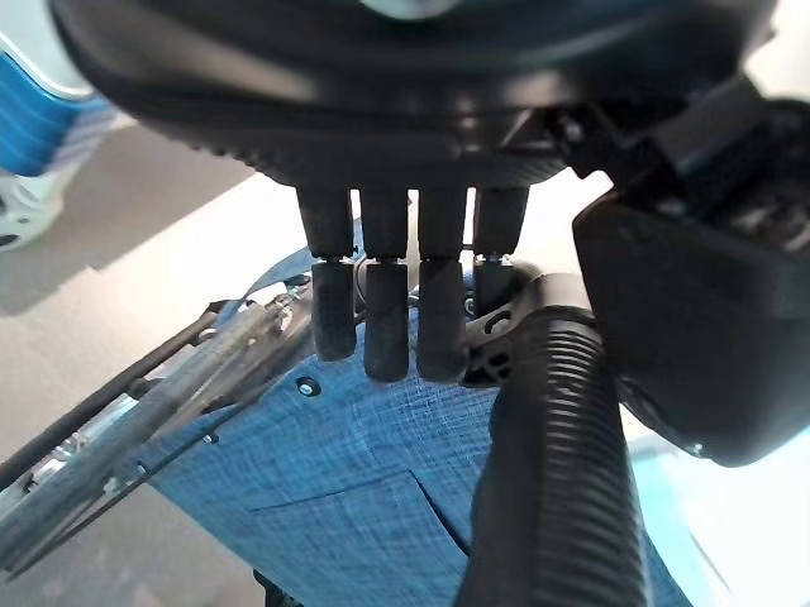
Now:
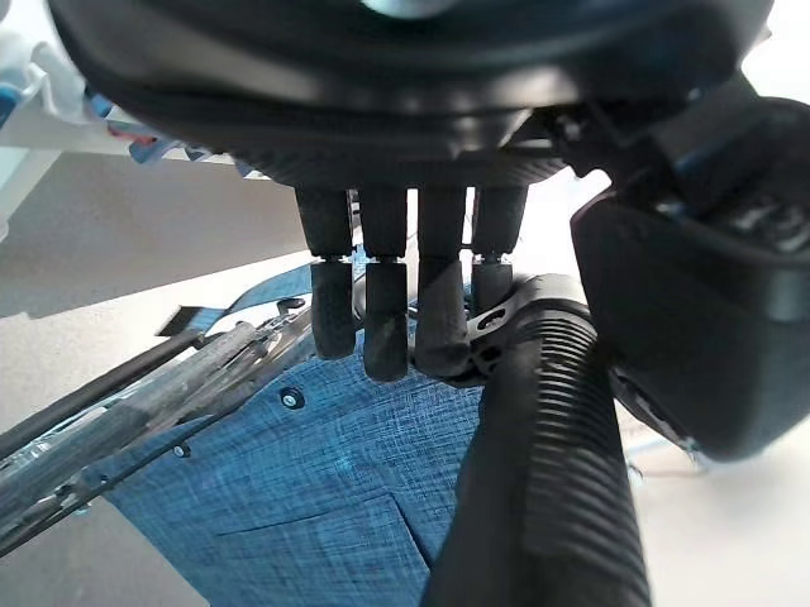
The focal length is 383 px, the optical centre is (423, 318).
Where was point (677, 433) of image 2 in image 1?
on the gripper
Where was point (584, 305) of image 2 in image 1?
on the gripper
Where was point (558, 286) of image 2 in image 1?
on the gripper
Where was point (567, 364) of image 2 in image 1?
on the gripper
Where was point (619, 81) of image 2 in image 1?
on the gripper
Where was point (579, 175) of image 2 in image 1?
on the gripper
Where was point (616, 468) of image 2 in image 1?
on the gripper
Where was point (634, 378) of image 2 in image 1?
on the gripper
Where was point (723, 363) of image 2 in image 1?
on the gripper
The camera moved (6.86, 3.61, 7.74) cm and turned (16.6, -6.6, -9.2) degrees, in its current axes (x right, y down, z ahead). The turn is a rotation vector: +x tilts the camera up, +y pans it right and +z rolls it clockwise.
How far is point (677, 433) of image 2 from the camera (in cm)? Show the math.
In image 1: it moves with the camera, so can't triangulate
Depth ~ 6.6 cm
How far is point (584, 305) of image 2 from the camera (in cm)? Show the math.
In image 1: it moves with the camera, so can't triangulate
Depth ~ 7.6 cm
